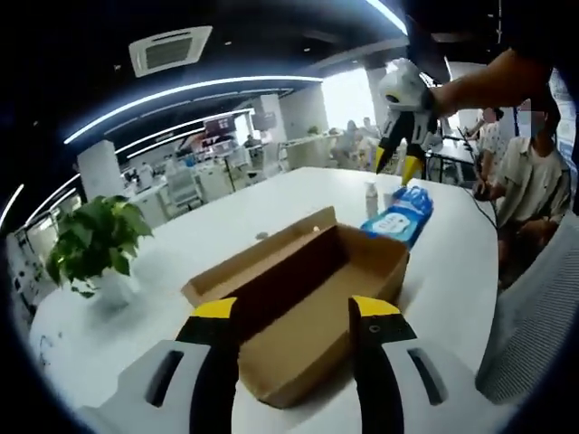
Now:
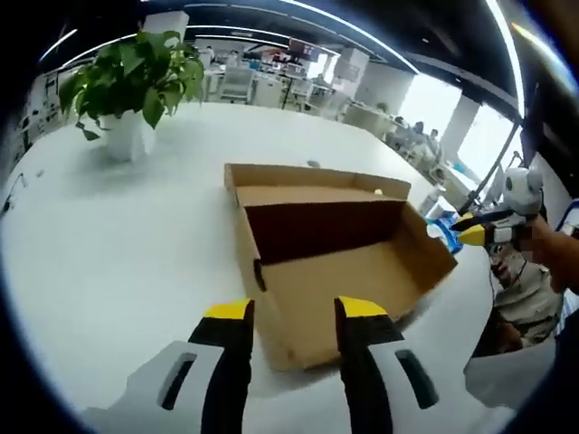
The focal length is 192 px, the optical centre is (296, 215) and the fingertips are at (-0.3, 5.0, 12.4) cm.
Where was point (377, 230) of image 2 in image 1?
[330, 259]
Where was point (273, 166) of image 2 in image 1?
[224, 262]
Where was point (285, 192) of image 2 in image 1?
[242, 276]
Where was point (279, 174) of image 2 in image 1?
[232, 266]
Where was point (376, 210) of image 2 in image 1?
[316, 246]
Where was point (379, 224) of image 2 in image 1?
[329, 254]
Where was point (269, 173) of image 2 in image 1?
[223, 269]
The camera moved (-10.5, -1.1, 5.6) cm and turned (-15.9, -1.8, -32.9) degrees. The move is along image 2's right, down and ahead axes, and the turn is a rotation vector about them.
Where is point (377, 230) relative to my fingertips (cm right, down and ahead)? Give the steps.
Match in image 1: (330, 259)
Lens distortion: too large to triangulate
Depth by eye ≈ 33.1 cm
Right of the camera ≈ 15.1 cm
Down from the camera ≈ 2.7 cm
Offset = (right, down, depth) − fingertips = (15.1, 2.7, 33.1) − (-0.3, 5.0, 12.4) = (15.4, -2.3, 20.7) cm
Between the fingers? no
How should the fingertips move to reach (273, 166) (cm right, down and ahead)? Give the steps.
Match in image 1: (224, 262)
Lens distortion: too large to triangulate
Depth by eye ≈ 34.4 cm
Right of the camera ≈ -4.2 cm
Down from the camera ≈ -9.0 cm
Offset = (right, down, depth) − fingertips = (-4.2, -9.0, 34.4) − (-0.3, 5.0, 12.4) = (-3.9, -14.0, 22.0) cm
Between the fingers? no
